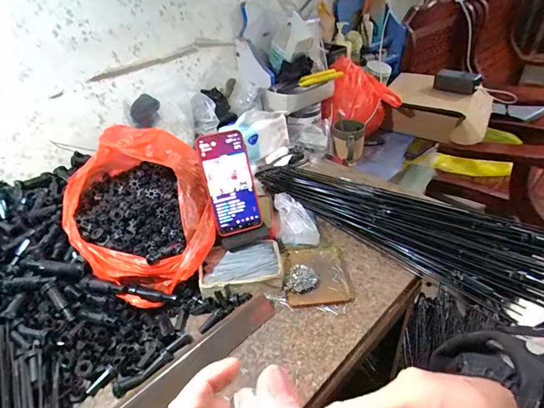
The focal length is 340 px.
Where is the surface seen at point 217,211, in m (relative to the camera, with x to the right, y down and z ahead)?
(-0.089, 0.013, 0.561)

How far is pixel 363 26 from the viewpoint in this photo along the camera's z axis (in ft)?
4.150

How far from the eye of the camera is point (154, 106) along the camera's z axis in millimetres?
711

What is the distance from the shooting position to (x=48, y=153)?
712 millimetres

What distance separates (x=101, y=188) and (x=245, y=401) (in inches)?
20.49

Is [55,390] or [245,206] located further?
[245,206]

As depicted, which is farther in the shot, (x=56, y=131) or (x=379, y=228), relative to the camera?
(x=56, y=131)

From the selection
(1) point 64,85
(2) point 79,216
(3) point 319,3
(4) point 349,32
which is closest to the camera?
(2) point 79,216

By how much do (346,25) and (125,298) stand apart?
111.3 cm

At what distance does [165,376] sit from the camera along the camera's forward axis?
418 millimetres

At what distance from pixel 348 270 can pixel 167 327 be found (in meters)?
0.295

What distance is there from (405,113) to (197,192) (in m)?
0.728

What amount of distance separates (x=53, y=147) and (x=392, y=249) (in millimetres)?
699

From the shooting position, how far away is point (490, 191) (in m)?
1.409

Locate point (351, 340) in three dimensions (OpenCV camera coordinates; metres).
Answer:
(0.108, 0.186, 0.467)

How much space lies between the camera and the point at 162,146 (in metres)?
0.586

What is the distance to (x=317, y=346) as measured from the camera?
1.518ft

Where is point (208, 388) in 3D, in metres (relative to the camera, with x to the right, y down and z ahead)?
(-0.034, 0.100, 0.185)

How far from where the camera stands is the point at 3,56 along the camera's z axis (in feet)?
2.003

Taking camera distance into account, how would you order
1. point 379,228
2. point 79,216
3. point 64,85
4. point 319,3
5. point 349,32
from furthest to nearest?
point 349,32
point 319,3
point 64,85
point 379,228
point 79,216

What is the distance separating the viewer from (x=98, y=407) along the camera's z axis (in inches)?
16.36

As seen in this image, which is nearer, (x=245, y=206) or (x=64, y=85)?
(x=245, y=206)

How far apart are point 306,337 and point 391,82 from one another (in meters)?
1.090
